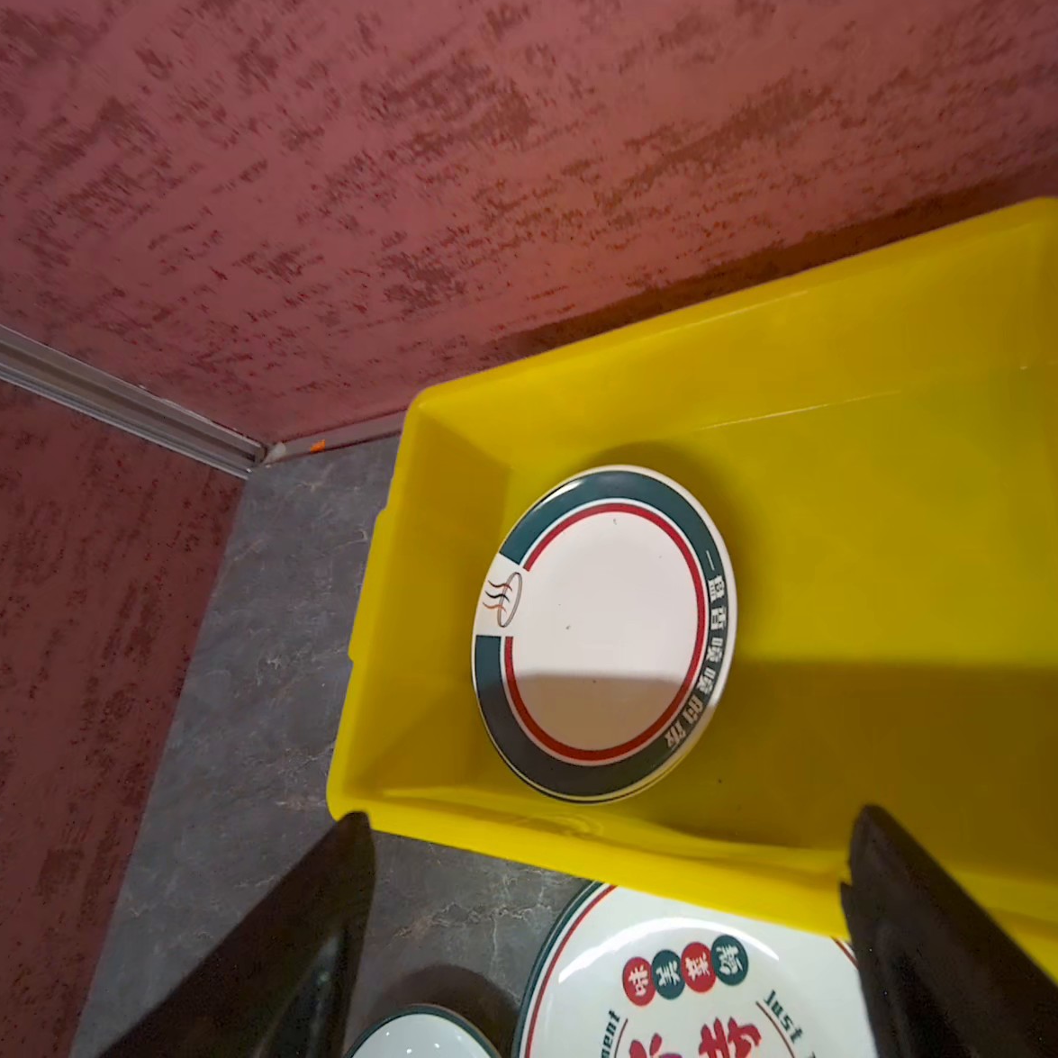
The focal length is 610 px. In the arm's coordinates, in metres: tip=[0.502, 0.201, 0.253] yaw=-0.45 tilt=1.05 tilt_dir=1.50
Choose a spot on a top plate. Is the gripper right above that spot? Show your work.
Top plate: at (610, 610)
Where the gripper would land: (877, 833)
Error right in the picture: about -0.127 m
Error up in the picture: about 0.114 m
Picture right, in the arm's axes = (cos(yaw), sin(yaw)) = (cos(-0.45), sin(-0.45)) = (0.900, -0.435)
Picture up, in the arm's axes = (-sin(yaw), cos(yaw)) = (0.435, 0.900)
Move = error right * picture right + error up * picture up = -0.127 * (0.900, -0.435) + 0.114 * (0.435, 0.900) = (-0.065, 0.158) m
New position = tip + move = (0.502, 0.201) + (-0.065, 0.158) = (0.437, 0.359) m
Length of the move = sqrt((-0.065)^2 + 0.158^2) = 0.171 m
Lined up (within 0.02 m)? 0.171 >= 0.02, so no
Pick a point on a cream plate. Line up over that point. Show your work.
Cream plate: at (657, 977)
Where the gripper would land: (877, 833)
Error right in the picture: about -0.113 m
Error up in the picture: about -0.058 m
Picture right, in the arm's axes = (cos(yaw), sin(yaw)) = (cos(-0.45), sin(-0.45)) = (0.900, -0.435)
Picture up, in the arm's axes = (-sin(yaw), cos(yaw)) = (0.435, 0.900)
Move = error right * picture right + error up * picture up = -0.113 * (0.900, -0.435) + (-0.058) * (0.435, 0.900) = (-0.127, -0.003) m
New position = tip + move = (0.502, 0.201) + (-0.127, -0.003) = (0.375, 0.198) m
Length of the move = sqrt((-0.127)^2 + (-0.003)^2) = 0.127 m
Lined up already (within 0.02 m)? 0.127 >= 0.02, so no
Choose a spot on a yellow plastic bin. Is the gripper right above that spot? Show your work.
Yellow plastic bin: at (922, 444)
Where the gripper would land: (877, 833)
Error right in the picture: about 0.056 m
Error up in the picture: about 0.168 m
Picture right, in the arm's axes = (cos(yaw), sin(yaw)) = (cos(-0.45), sin(-0.45)) = (0.900, -0.435)
Picture up, in the arm's axes = (-sin(yaw), cos(yaw)) = (0.435, 0.900)
Move = error right * picture right + error up * picture up = 0.056 * (0.900, -0.435) + 0.168 * (0.435, 0.900) = (0.123, 0.127) m
New position = tip + move = (0.502, 0.201) + (0.123, 0.127) = (0.625, 0.328) m
Length of the move = sqrt(0.123^2 + 0.127^2) = 0.177 m
Lined up (within 0.02 m)? 0.177 >= 0.02, so no
